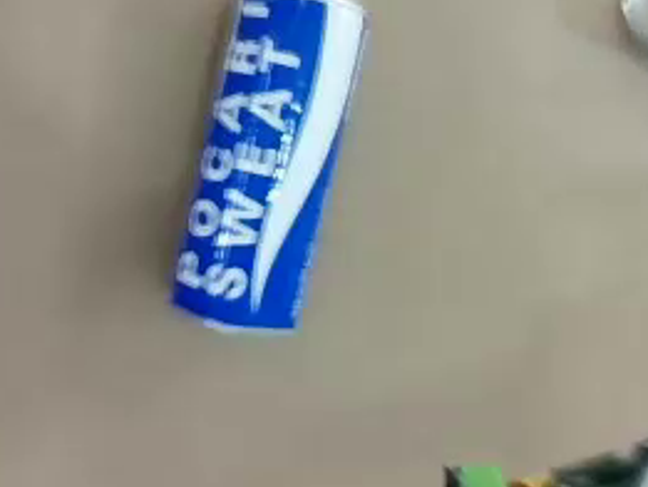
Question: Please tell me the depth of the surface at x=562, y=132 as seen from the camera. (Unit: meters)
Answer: 0.469m.

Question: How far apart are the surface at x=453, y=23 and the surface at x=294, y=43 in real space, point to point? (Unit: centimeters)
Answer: 12.5cm.

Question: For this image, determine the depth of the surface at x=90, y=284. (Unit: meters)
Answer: 0.360m.

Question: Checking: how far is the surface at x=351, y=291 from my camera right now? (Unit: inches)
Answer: 16.6in.

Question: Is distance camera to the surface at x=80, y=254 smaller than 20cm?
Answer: No.

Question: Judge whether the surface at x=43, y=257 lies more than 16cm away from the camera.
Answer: Yes.

